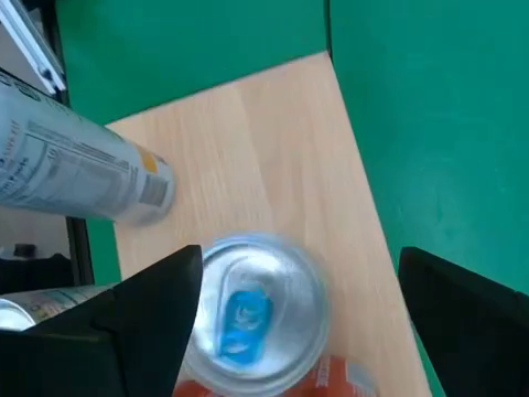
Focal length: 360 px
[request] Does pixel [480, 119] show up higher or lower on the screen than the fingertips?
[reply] Higher.
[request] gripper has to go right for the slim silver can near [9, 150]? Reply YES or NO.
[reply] NO.
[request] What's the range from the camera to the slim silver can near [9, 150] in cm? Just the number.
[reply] 14.1
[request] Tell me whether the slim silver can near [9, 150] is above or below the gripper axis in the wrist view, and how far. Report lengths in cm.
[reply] 2.5 up
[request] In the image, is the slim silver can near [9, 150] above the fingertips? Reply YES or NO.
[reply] YES.
